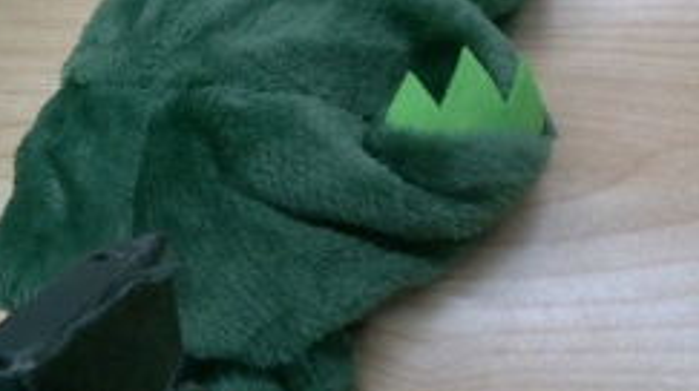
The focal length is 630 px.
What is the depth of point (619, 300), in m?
0.18
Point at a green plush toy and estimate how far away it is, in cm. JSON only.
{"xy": [291, 119], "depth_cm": 16.1}
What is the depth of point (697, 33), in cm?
20.5
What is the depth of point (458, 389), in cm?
17.6
